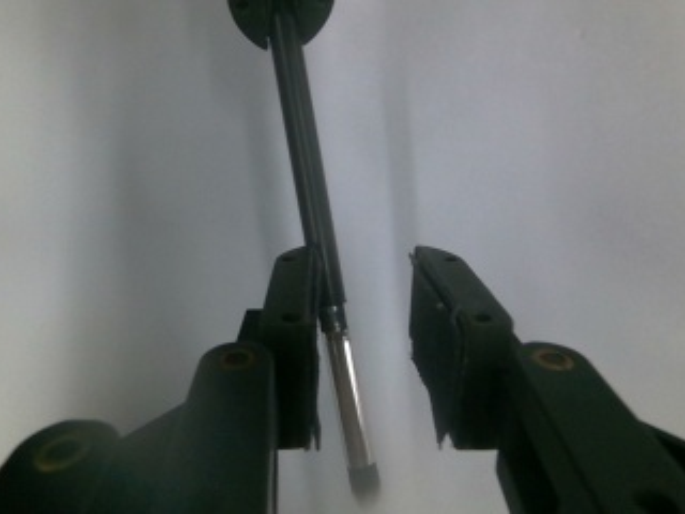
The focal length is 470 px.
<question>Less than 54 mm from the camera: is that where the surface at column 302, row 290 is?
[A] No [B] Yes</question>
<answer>[A]</answer>
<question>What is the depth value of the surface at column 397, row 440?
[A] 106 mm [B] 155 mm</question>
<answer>[B]</answer>
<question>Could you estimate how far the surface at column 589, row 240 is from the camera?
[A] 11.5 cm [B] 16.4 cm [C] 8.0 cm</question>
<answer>[B]</answer>
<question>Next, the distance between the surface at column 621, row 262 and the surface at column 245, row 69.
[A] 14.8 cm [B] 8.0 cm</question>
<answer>[A]</answer>
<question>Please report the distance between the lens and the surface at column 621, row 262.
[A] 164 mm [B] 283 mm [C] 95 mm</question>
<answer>[A]</answer>
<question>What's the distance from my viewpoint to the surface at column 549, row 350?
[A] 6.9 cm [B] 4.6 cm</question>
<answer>[A]</answer>
